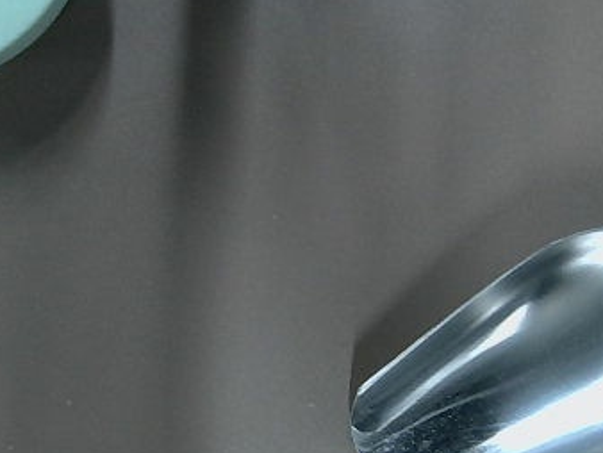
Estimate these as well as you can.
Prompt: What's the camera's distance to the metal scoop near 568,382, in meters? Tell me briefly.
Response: That's 0.307 m.

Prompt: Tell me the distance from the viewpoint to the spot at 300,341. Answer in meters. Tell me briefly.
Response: The camera is 0.326 m from the spot at 300,341.

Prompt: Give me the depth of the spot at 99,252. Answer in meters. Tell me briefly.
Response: It's about 0.327 m away.

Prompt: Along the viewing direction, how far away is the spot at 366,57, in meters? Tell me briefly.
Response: About 0.332 m.

